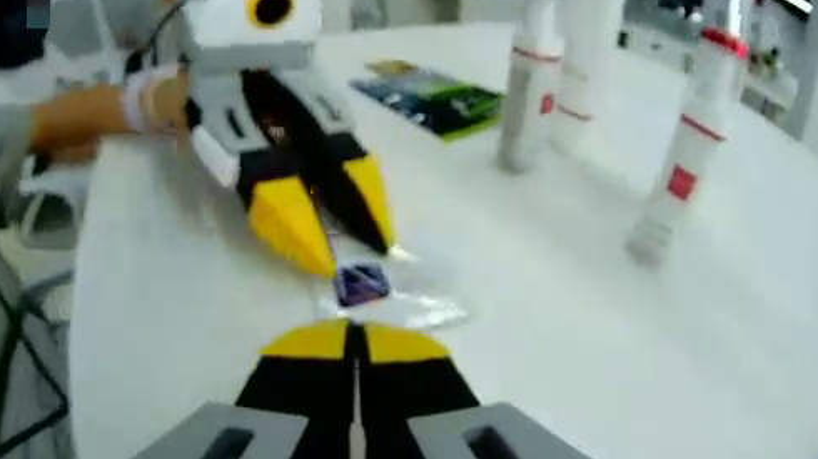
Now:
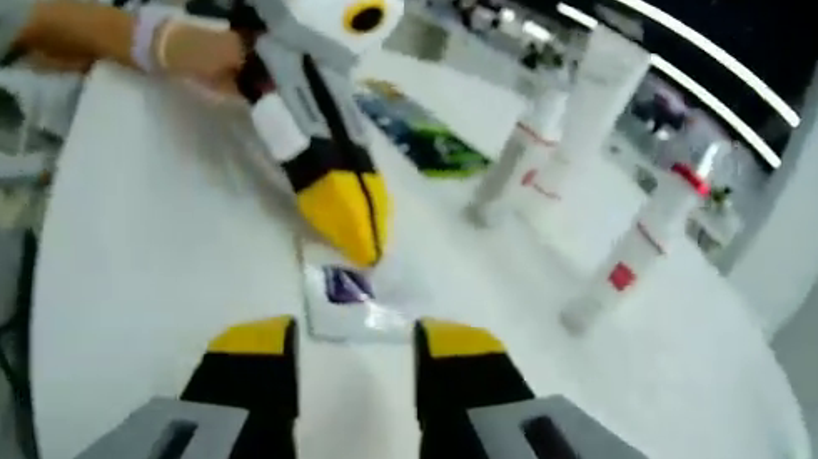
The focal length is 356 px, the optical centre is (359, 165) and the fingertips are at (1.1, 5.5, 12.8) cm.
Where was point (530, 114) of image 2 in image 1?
[520, 34]
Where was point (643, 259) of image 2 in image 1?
[700, 152]
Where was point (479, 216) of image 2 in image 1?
[511, 162]
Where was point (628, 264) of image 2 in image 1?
[684, 164]
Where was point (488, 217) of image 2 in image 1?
[521, 161]
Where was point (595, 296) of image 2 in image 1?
[654, 215]
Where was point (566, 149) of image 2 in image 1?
[577, 60]
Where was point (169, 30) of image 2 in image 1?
[152, 89]
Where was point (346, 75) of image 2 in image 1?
[311, 70]
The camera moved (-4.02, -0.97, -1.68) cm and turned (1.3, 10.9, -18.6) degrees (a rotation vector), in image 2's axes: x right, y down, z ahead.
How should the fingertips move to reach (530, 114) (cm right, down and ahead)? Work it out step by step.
In image 1: (520, 34)
Lens distortion: large, but it mostly cancels out here
Corrected for the turn = (520, 34) rotated by (-1.3, -10.9, 18.6) degrees = (473, 95)
Parallax in x = 473 - 530 = -57 px
Pixels from centre = 473 - 359 = 114 px
Depth = (focal length * move right - pixels from centre * move ahead) / parallax = (356 * (-4.02) - 114 * (-1.68)) / (-57) = (-1431.12 - (-191.52)) / (-57) = -1239.6 / (-57) = 21.7 cm
Right of the camera ≈ 11.4 cm
Down from the camera ≈ -3.5 cm
From the fingertips = (right, down, depth) - fingertips = (11.4, -3.5, 21.7) - (1.1, 5.5, 12.8) = (10.3, -9.0, 8.9) cm
Between the fingers? no
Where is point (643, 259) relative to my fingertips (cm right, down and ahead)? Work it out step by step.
In image 1: (700, 152)
Lens distortion: large, but it mostly cancels out here
Corrected for the turn = (700, 152) rotated by (-1.3, -10.9, 18.6) degrees = (578, 246)
Parallax in x = 578 - 643 = -65 px
Pixels from centre = 578 - 359 = 219 px
Depth = (focal length * move right - pixels from centre * move ahead) / parallax = (356 * (-4.02) - 219 * (-1.68)) / (-65) = (-1431.12 - (-367.92)) / (-65) = -1063.2 / (-65) = 16.4 cm
Right of the camera ≈ 17.8 cm
Down from the camera ≈ 5.8 cm
From the fingertips = (right, down, depth) - fingertips = (17.8, 5.8, 16.4) - (1.1, 5.5, 12.8) = (16.7, 0.3, 3.6) cm
Between the fingers? no
